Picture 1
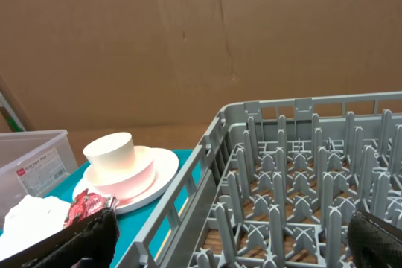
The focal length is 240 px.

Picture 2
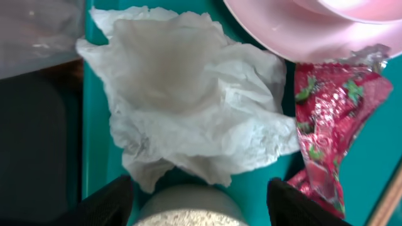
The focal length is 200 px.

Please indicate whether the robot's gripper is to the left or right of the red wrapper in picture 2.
left

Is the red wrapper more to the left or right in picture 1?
left

